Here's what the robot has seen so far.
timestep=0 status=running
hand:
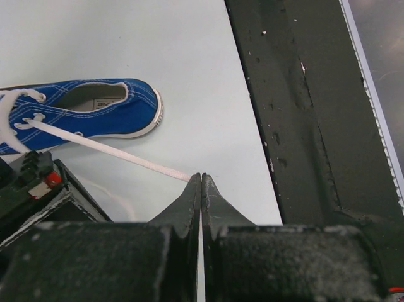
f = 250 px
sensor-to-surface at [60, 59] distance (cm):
31.4
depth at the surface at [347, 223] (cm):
25.6
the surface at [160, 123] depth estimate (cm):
29.2
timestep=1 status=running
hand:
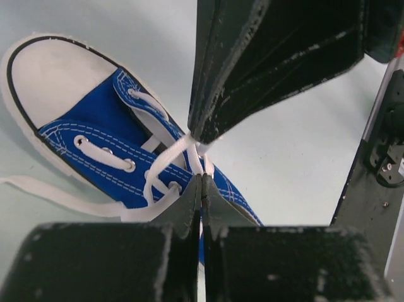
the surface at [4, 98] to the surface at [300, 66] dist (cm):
17.5
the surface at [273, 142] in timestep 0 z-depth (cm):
27.3
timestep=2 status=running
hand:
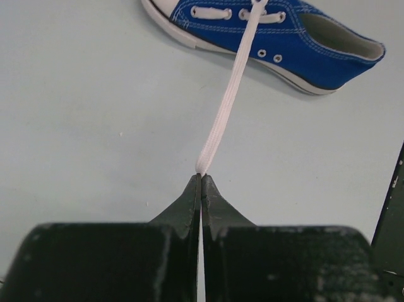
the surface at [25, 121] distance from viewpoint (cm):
28.6
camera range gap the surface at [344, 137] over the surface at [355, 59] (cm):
7.4
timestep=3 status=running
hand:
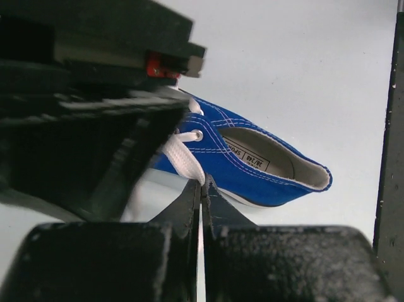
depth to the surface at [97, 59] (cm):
6.1
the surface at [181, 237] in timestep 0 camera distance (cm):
4.2
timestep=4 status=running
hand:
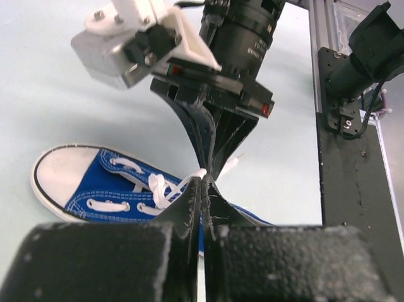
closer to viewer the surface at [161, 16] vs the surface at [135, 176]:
surface at [161, 16]
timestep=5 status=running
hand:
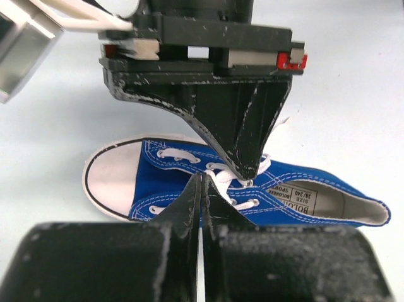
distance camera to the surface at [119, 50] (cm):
11.1
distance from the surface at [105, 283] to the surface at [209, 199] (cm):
7.7
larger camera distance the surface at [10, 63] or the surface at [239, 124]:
surface at [239, 124]
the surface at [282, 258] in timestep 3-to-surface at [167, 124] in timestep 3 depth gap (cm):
6.3
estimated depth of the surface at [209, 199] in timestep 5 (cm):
10.5
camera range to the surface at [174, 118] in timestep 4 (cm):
34.8
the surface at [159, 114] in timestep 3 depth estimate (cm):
8.7
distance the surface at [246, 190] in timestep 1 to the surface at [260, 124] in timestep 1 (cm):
7.7
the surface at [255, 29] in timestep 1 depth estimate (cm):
7.2
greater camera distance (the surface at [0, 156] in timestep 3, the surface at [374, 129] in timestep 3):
surface at [374, 129] in timestep 3
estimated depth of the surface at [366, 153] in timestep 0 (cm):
25.8
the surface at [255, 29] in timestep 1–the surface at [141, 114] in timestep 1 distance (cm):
11.7
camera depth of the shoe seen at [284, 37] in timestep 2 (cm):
23.6
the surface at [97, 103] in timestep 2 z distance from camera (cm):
28.9
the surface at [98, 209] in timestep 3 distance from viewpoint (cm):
9.2
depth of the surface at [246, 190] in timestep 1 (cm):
26.0
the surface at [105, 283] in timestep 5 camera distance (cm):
3.0
